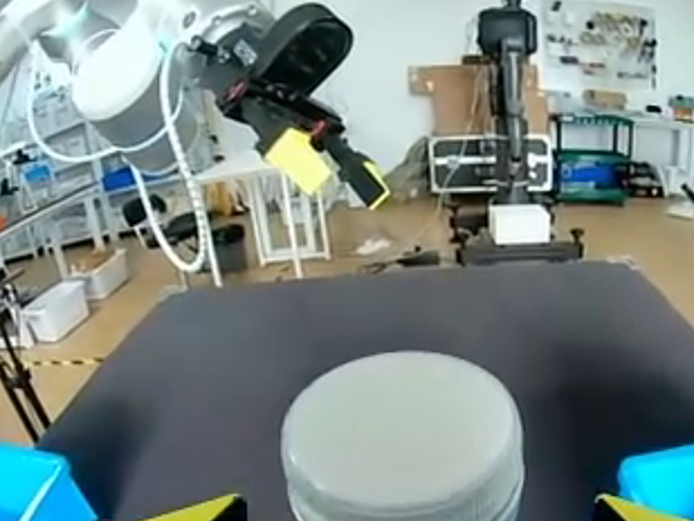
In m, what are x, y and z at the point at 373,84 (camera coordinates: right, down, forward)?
(0.177, -1.529, 3.919)

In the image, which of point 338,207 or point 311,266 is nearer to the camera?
point 311,266

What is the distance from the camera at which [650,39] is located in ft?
11.049

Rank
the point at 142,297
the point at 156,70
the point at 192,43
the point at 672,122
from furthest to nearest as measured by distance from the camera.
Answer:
the point at 672,122 → the point at 142,297 → the point at 156,70 → the point at 192,43

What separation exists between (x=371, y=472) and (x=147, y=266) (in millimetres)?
3582

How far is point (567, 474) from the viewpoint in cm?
27.2

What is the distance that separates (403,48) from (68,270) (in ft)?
10.272

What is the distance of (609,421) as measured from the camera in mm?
311

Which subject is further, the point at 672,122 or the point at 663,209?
the point at 672,122

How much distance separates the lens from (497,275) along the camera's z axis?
594 mm

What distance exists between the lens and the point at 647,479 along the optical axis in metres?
0.186

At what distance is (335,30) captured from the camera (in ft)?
1.142

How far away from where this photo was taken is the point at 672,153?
3640mm

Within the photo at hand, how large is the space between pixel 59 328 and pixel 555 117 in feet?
12.427

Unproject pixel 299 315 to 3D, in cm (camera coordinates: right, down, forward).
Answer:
(-5.6, 6.4, 55.9)

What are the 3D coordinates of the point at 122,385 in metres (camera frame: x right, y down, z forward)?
(-0.249, 0.122, 0.464)

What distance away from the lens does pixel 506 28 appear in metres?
2.067

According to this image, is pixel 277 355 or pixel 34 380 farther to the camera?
pixel 34 380

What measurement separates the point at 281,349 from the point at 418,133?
12.386 ft

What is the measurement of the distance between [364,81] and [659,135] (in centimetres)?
270.8

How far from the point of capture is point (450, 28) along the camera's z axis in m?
3.672

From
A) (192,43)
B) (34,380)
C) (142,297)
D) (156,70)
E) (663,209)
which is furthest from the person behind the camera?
(663,209)

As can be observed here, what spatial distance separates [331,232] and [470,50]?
1.990m
